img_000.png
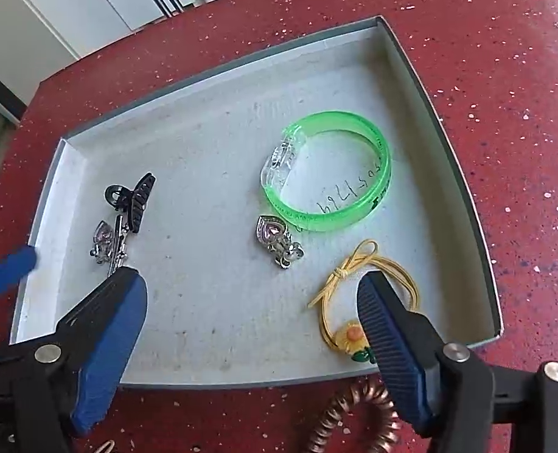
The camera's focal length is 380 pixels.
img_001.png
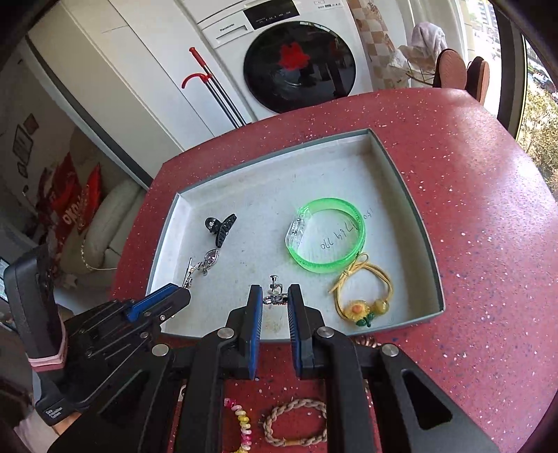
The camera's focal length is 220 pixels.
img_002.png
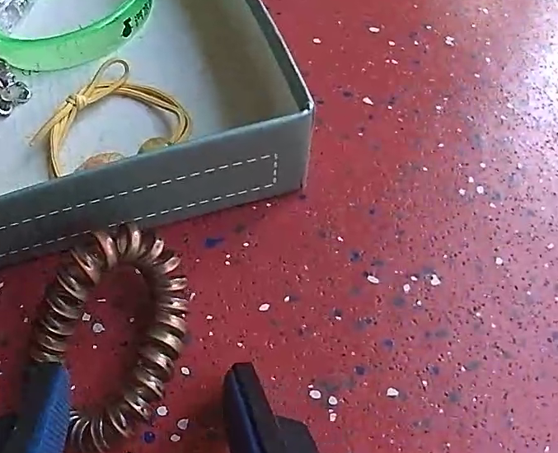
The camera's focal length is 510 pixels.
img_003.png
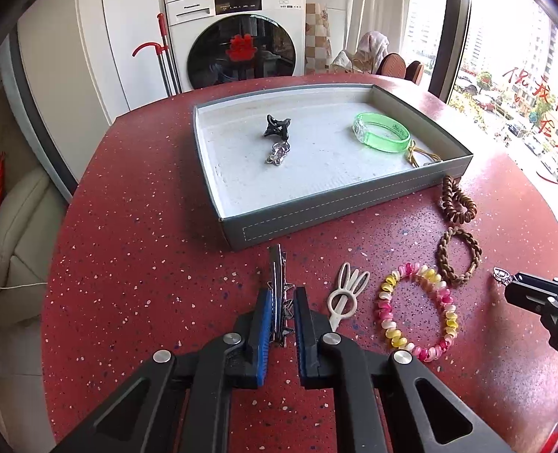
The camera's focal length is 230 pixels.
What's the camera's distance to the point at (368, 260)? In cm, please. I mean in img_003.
approx. 15.5 cm

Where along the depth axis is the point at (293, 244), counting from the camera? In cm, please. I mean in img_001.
approx. 19.8 cm

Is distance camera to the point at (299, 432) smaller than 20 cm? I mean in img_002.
yep

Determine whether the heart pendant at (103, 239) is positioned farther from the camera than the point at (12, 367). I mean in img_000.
yep

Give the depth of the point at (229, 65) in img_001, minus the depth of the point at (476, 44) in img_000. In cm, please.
47.4 cm

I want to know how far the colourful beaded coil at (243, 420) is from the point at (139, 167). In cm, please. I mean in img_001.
approx. 107.3 cm

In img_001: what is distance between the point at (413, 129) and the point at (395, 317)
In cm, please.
approx. 25.3 cm

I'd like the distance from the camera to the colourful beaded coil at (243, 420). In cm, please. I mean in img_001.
approx. 13.5 cm

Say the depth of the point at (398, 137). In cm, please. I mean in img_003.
approx. 25.2 cm

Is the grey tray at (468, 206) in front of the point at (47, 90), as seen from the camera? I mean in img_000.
yep

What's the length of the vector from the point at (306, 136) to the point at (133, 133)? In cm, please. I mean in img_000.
approx. 15.4 cm

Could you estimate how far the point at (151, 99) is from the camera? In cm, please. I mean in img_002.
approx. 16.7 cm

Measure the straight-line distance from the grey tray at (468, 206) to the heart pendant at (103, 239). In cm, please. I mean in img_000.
approx. 23.5 cm

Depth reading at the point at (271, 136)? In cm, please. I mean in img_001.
approx. 34.2 cm

